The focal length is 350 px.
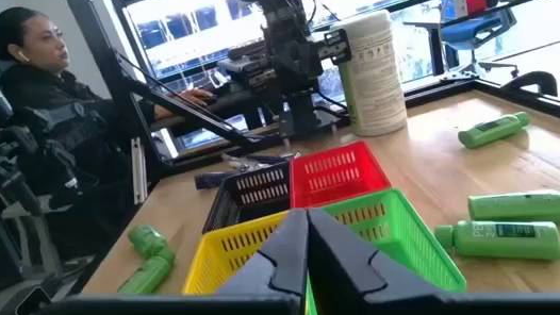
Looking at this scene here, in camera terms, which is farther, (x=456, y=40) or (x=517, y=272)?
(x=456, y=40)

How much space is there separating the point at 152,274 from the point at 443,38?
2.753 meters

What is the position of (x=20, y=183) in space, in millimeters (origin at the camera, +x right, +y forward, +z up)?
(-514, 673, -52)

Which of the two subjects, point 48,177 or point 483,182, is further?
point 48,177

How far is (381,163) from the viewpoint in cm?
55.3

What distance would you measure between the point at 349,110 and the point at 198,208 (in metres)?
0.342

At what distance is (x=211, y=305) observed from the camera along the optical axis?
1.33 inches

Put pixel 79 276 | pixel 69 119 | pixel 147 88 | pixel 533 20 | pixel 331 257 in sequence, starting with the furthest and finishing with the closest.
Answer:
pixel 533 20, pixel 69 119, pixel 147 88, pixel 79 276, pixel 331 257

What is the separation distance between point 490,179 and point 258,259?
44.7cm

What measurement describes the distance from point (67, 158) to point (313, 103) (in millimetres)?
598

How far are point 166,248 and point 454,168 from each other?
410 mm

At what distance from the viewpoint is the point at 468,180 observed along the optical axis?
44.0 cm

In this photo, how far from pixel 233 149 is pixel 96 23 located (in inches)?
14.60

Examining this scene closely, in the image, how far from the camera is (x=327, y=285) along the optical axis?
79mm

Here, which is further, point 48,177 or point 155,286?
point 48,177

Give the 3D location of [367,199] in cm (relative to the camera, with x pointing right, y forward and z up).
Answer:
(9.3, 36.6, -4.5)

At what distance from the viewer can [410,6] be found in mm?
3315

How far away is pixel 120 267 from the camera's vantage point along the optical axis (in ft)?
1.601

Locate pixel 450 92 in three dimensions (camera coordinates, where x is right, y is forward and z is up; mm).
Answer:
(366, 739, 140)

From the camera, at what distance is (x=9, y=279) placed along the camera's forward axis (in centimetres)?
228.3

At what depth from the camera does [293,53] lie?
1.861 feet

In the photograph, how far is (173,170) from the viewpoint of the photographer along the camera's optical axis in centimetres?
79.0

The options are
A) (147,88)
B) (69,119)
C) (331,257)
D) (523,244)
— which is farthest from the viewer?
(69,119)
